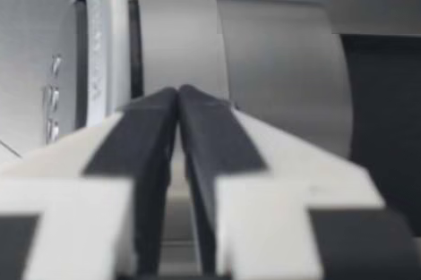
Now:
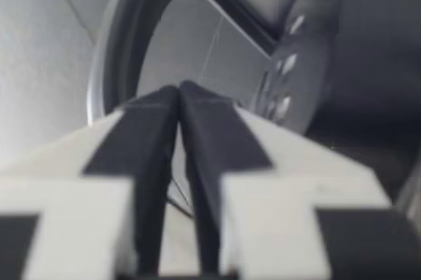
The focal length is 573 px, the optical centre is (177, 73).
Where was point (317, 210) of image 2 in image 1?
on the gripper
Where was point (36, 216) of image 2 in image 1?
on the gripper
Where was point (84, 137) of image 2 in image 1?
on the gripper
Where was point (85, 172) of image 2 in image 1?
on the gripper
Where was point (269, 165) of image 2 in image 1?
on the gripper
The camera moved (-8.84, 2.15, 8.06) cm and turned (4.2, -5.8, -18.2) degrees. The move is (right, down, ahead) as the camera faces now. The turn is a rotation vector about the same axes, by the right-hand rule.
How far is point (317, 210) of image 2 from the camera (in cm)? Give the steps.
Same point in image 1: it moves with the camera, so can't triangulate
Depth ≈ 6.0 cm
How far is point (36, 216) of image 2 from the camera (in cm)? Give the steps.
Same point in image 1: it moves with the camera, so can't triangulate
Depth ≈ 5.9 cm
